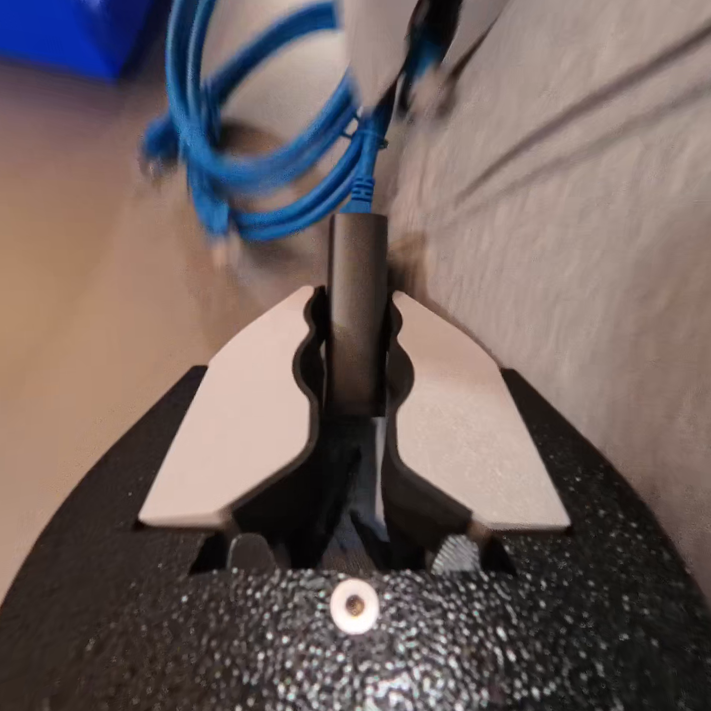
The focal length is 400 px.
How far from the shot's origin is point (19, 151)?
0.658 ft

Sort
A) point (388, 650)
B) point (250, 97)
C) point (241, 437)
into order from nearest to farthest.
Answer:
point (388, 650)
point (241, 437)
point (250, 97)

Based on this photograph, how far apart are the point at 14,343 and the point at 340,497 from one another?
6.52 inches

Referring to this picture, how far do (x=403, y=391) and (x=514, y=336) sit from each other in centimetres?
3.2

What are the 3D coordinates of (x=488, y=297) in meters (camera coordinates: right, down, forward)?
(0.036, -0.016, 0.108)

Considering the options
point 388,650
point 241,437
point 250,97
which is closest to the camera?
point 388,650

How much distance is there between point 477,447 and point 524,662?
0.111ft

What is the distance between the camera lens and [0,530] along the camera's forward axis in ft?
0.565

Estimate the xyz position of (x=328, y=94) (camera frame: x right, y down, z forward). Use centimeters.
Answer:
(-1.6, -15.2, 22.3)

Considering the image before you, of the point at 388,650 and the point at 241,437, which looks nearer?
the point at 388,650

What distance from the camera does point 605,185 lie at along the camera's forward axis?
0.089 m

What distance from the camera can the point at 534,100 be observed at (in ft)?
0.357

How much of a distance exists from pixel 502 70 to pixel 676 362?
4.05 inches

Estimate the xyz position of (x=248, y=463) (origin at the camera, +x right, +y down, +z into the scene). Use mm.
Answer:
(-19, 19, 73)

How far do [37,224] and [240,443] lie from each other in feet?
0.653

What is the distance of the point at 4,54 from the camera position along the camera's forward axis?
0.685 ft

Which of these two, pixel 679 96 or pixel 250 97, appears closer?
pixel 679 96

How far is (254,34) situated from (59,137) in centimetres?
12.4

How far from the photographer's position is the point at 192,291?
0.196 metres

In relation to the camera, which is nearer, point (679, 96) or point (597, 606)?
point (597, 606)

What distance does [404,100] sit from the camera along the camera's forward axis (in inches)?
5.80

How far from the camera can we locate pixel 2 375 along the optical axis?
0.182 m

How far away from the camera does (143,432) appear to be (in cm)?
7.8
